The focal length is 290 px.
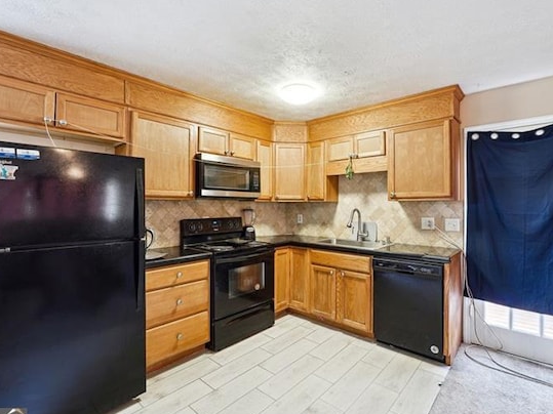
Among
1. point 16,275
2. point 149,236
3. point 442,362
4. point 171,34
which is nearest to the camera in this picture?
point 16,275

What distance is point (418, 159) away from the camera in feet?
9.12

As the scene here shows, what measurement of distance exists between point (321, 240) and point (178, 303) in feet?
6.07

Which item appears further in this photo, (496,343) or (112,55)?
(496,343)

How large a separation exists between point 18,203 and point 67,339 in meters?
0.81

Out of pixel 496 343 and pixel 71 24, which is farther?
pixel 496 343

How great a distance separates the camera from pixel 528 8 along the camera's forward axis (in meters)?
1.56

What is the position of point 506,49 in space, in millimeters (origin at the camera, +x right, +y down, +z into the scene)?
(1602, -1094, 1970)

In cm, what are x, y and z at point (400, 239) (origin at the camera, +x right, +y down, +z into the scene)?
(138, 36, 316)

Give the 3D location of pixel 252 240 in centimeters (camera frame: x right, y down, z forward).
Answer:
(-27, 40, 354)

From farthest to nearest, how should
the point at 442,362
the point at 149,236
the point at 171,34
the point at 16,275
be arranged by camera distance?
the point at 149,236
the point at 442,362
the point at 171,34
the point at 16,275

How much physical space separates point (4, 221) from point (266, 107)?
2.39 meters

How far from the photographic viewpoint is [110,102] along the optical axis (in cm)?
241

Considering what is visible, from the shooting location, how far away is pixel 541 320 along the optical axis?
2.39 m

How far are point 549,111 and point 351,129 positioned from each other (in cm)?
172

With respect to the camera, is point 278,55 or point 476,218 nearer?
point 278,55

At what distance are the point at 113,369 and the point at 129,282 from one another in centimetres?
55

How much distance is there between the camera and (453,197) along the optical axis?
8.62 feet

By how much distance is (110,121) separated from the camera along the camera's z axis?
2.40 metres

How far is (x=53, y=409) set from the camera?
171 centimetres

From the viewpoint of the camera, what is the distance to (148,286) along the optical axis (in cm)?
227

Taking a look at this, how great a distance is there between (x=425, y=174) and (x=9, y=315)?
316 centimetres

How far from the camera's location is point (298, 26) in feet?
5.81
